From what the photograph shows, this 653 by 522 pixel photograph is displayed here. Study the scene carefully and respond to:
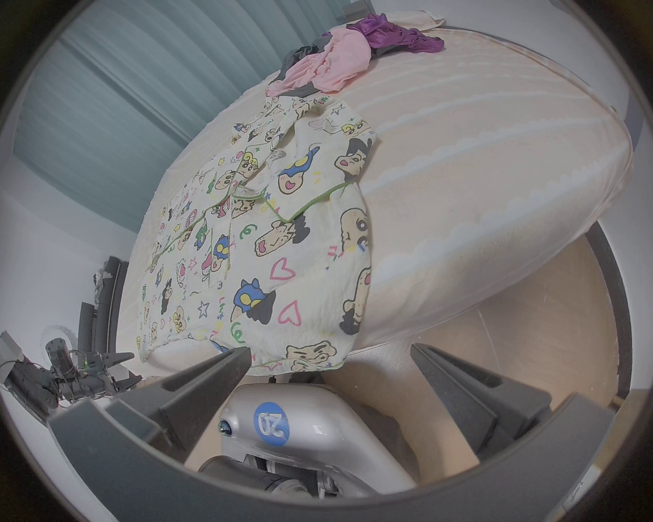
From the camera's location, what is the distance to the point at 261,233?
18.2 centimetres

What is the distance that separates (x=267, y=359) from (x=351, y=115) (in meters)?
0.316

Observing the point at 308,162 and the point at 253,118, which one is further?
the point at 253,118

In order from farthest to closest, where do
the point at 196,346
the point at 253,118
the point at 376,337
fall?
the point at 253,118
the point at 196,346
the point at 376,337

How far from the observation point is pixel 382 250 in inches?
5.11

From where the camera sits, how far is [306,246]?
15.6 centimetres

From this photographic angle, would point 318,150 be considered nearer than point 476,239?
No

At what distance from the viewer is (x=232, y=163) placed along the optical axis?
306 mm

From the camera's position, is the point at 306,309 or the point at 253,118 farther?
the point at 253,118

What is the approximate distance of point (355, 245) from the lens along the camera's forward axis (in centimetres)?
13.8

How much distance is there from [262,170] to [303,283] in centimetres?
20.4

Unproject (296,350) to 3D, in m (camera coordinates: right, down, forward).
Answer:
(-0.025, 0.076, 0.139)

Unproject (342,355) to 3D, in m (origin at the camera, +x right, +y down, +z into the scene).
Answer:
(0.014, 0.078, 0.135)

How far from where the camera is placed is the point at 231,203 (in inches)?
8.87

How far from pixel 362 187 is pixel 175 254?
359 millimetres

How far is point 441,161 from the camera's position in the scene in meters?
0.129

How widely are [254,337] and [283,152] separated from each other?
253 millimetres

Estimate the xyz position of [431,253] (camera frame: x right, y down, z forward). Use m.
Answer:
(0.076, -0.006, 0.115)

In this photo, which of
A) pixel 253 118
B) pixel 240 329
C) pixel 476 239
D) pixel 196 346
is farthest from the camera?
pixel 253 118

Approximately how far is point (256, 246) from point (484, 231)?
20.7 centimetres

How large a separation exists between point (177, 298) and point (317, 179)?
0.935 ft

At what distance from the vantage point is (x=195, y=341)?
19.3cm

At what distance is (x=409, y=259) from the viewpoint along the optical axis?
12.0 centimetres
